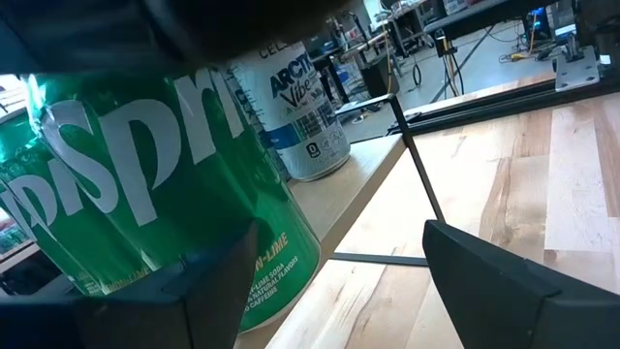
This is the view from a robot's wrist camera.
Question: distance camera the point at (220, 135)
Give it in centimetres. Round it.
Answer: Roughly 11 centimetres.

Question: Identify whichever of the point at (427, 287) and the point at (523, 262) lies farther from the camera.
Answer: The point at (427, 287).

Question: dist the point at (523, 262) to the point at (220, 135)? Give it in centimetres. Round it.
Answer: Roughly 10 centimetres.

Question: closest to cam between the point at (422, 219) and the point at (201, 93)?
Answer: The point at (201, 93).

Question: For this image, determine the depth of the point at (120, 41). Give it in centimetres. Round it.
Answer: Roughly 6 centimetres.

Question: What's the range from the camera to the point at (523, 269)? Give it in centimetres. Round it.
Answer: Roughly 7 centimetres.

